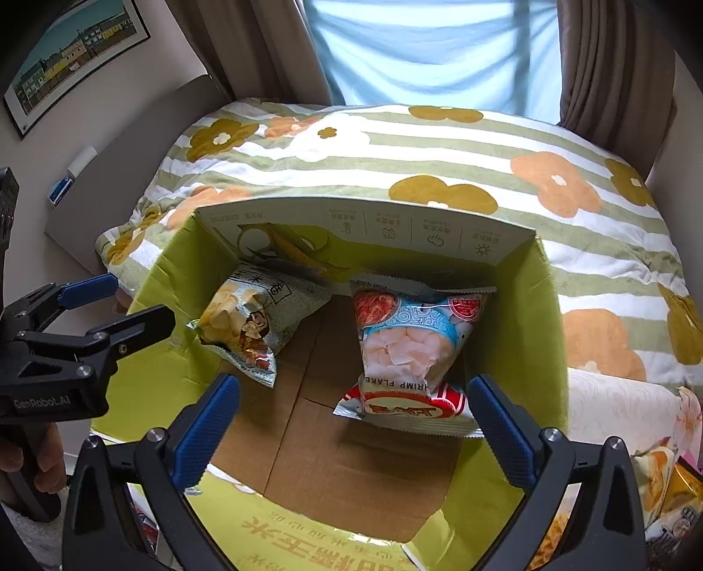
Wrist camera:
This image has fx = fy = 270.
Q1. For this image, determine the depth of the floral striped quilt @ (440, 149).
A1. approximately 58.0 centimeters

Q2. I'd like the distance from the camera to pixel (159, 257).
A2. approximately 18.5 centimeters

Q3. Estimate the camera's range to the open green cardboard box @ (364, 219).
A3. approximately 17.0 centimeters

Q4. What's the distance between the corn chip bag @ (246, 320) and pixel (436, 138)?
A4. approximately 68.3 centimeters

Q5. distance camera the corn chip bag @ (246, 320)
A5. approximately 18.8 centimeters

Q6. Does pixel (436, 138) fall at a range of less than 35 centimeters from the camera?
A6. no

